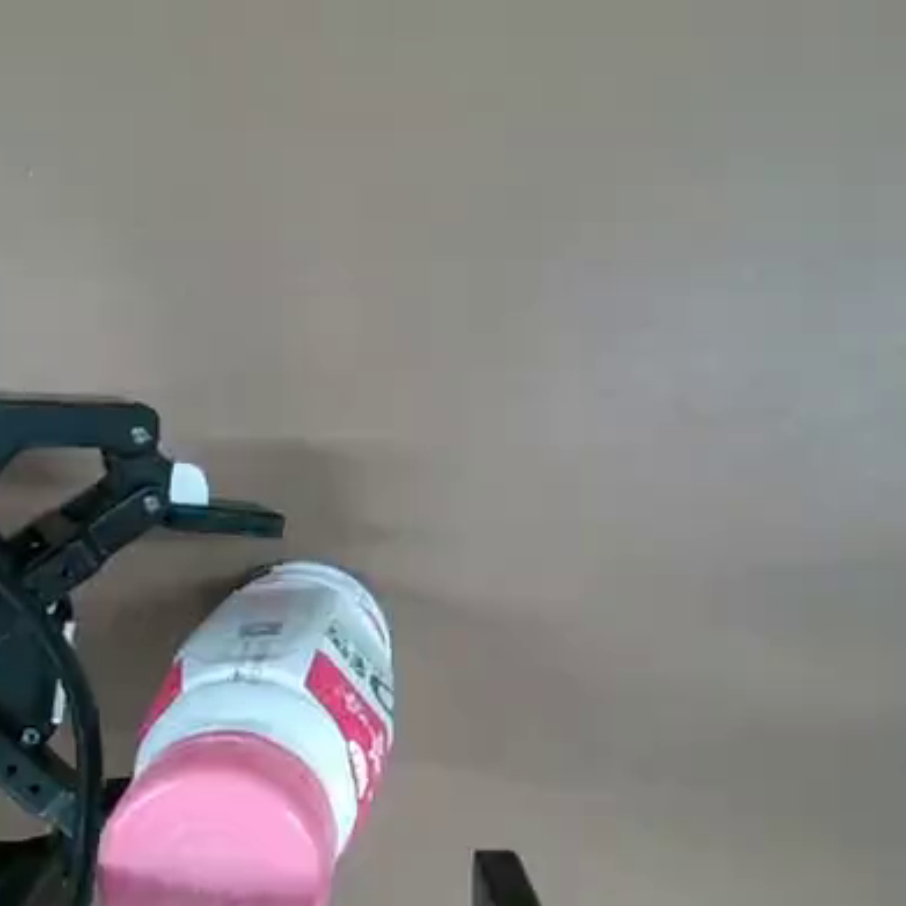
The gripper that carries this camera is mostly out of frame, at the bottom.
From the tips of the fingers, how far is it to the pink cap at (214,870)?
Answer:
14 millimeters
